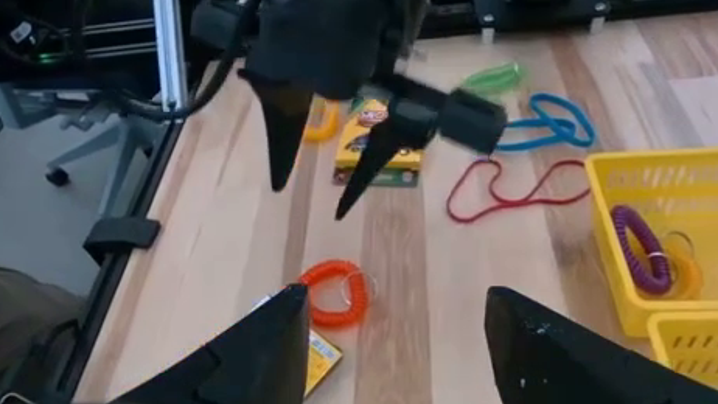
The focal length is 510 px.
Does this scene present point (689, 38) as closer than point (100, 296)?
No

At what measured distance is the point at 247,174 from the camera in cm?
43.8

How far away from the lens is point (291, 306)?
0.091 meters

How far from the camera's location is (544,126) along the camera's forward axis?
42.9 cm

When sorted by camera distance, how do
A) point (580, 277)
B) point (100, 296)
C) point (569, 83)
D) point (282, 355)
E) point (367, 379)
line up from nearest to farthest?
point (282, 355)
point (367, 379)
point (580, 277)
point (100, 296)
point (569, 83)

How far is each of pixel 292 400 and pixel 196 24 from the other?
0.246 meters

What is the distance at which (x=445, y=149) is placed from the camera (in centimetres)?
42.7

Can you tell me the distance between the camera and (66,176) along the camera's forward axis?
1762mm

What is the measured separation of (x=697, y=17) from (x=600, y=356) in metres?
0.567

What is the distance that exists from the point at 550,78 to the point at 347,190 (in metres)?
0.275

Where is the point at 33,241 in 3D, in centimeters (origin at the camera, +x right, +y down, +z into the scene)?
(-104.8, 12.8, 159.1)

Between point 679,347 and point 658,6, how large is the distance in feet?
1.302

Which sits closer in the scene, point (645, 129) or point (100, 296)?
point (100, 296)

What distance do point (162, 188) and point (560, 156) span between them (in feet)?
1.105

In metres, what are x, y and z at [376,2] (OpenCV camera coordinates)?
(0.008, -0.087, 0.223)

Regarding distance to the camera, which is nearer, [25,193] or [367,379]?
[367,379]

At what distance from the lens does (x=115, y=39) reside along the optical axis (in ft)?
1.980

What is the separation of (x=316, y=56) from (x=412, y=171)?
214 mm

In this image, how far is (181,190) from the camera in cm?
43.7

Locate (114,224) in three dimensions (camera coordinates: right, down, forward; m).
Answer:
(-0.200, 0.019, 0.408)

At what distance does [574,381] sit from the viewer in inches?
2.78

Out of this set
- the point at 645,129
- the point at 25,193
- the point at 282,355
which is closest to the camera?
the point at 282,355

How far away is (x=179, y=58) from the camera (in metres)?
0.507
